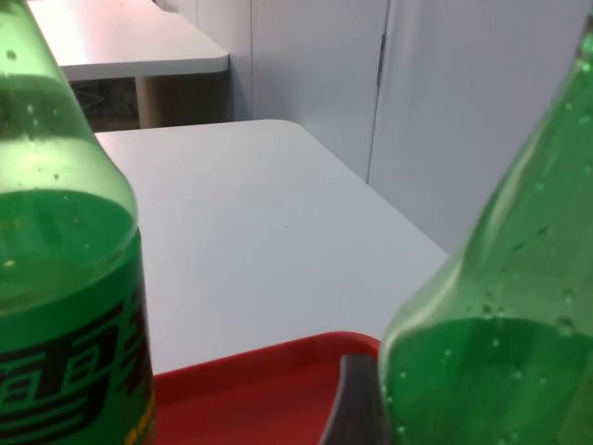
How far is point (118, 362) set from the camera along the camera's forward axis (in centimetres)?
14.6

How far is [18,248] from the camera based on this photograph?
0.386 ft

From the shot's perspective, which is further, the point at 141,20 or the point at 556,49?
the point at 141,20

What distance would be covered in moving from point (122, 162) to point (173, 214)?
0.423ft

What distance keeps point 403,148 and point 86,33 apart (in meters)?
0.824

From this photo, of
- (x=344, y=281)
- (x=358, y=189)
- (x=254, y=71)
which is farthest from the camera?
(x=254, y=71)

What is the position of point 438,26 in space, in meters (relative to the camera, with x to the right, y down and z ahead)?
(0.104, -0.155, 0.416)

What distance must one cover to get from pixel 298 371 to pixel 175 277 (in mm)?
129

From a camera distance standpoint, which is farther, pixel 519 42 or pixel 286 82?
pixel 286 82

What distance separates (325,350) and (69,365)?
20.6 centimetres

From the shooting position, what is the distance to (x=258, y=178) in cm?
55.3

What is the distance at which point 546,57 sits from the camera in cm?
32.7

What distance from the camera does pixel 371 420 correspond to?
0.085 meters

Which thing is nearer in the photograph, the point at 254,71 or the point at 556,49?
the point at 556,49

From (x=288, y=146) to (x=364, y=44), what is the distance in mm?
150

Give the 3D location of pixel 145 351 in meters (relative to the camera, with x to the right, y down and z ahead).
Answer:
(-0.042, 0.032, 0.160)

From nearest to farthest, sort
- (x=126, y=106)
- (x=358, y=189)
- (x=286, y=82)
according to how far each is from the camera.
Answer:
(x=358, y=189) < (x=286, y=82) < (x=126, y=106)

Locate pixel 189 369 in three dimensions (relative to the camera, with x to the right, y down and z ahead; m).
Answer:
(-0.056, 0.070, 0.301)

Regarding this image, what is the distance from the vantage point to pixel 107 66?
35.45 inches

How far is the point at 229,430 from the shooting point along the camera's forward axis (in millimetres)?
288

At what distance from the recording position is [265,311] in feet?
1.216

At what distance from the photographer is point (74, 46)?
982 millimetres
